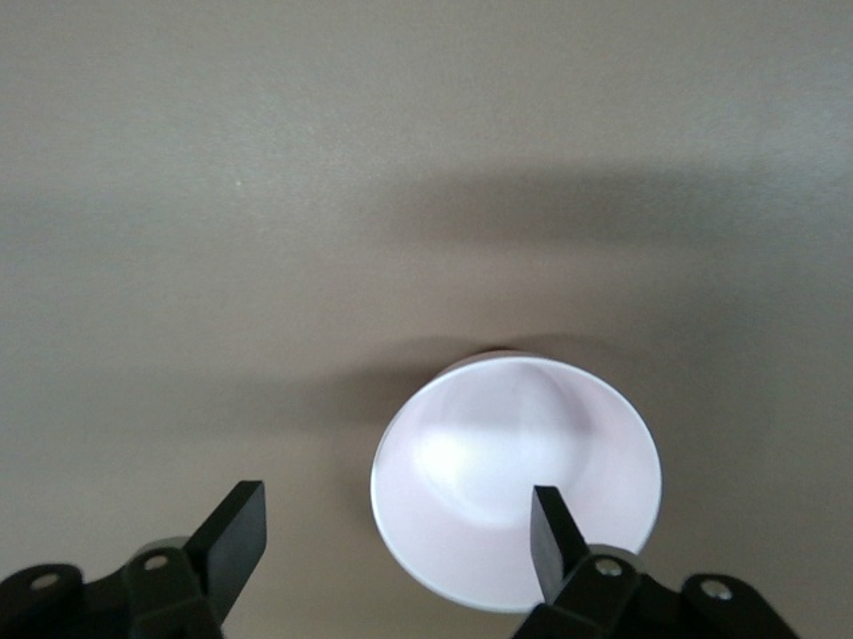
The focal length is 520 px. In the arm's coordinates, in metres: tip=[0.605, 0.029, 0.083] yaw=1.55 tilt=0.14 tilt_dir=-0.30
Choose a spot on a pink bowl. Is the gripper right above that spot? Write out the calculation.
Pink bowl: pixel (516, 481)
Spot straight below the gripper: (414, 423)
Error right in the picture: about 0.049 m
Error up in the picture: about -0.034 m
Picture right, in the arm's axes = (cos(yaw), sin(yaw)) = (cos(1.55), sin(1.55)) = (0.021, 1.000)
Picture up, in the arm's axes = (-sin(yaw), cos(yaw)) = (-1.000, 0.021)
Move = error right * picture right + error up * picture up = 0.049 * (0.021, 1.000) + (-0.034) * (-1.000, 0.021) = (0.035, 0.048) m
New position = tip + move = (0.605, 0.029) + (0.035, 0.048) = (0.640, 0.077) m
Length of the move = sqrt(0.035^2 + 0.048^2) = 0.059 m
Lined up (within 0.02 m)? 0.059 >= 0.02, so no
